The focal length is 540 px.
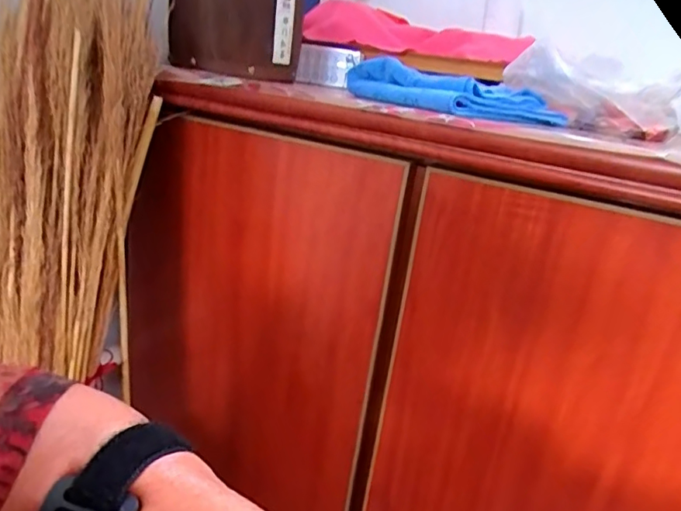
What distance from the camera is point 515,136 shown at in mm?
432

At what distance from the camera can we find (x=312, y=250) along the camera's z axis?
0.594 meters

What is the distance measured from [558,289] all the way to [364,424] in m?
0.272

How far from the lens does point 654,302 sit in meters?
0.434

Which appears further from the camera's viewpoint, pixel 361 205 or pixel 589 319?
pixel 361 205

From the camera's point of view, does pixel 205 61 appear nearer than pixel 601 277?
No

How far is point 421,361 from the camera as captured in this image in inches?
21.79

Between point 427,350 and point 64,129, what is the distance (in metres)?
0.429

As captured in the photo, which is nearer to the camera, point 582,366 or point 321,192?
point 582,366

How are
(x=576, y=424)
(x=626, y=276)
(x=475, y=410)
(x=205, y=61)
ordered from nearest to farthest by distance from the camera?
1. (x=626, y=276)
2. (x=576, y=424)
3. (x=475, y=410)
4. (x=205, y=61)

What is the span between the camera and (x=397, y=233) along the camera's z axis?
1.757 ft

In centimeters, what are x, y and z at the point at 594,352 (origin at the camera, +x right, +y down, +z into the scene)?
(22.2, 8.5, 46.5)

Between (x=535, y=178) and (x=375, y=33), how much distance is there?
56.3 cm

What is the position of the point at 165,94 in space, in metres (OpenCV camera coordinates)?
(-0.200, -0.184, 0.617)

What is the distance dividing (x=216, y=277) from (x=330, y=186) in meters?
0.204

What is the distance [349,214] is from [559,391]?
0.262 metres

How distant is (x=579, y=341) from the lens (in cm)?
46.9

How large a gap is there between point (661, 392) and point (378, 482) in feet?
1.026

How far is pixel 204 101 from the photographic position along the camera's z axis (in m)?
0.590

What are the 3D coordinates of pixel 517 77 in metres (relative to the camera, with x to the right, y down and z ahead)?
(0.199, -0.200, 0.603)

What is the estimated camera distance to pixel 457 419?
0.552m

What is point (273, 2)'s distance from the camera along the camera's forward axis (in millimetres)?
577

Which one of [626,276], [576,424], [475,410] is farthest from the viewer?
[475,410]
